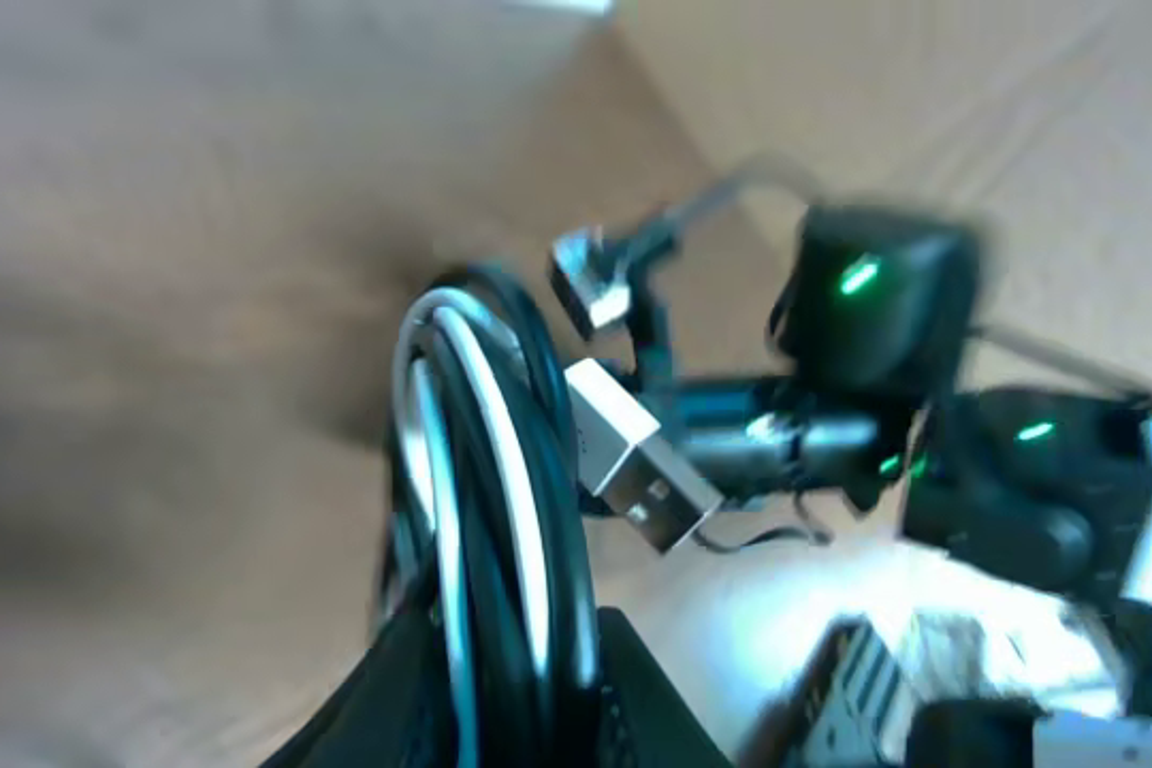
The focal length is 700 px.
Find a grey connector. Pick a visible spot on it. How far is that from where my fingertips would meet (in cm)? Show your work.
Where the fingertips would meet: at (500, 633), depth ≈ 9.5 cm
Grey connector: at (636, 472), depth ≈ 26.2 cm
Forward = object depth − fingertip depth = 26.2 − 9.5 = 16.7 cm
Right of the fingertips ≈ 5.0 cm
Down from the fingertips ≈ -0.2 cm
Total distance = √(forward² + right² + down²) = √(16.7² + 5.0² + (-0.2)²) = 17.4 cm
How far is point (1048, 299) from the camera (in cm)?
71.5
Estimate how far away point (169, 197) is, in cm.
40.7
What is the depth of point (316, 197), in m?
0.476
